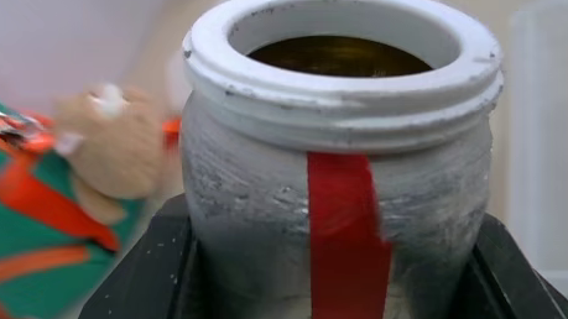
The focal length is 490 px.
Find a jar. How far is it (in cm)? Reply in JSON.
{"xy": [337, 139], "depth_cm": 5.4}
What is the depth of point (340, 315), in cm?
6.3
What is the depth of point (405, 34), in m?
0.070
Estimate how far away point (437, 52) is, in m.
0.068
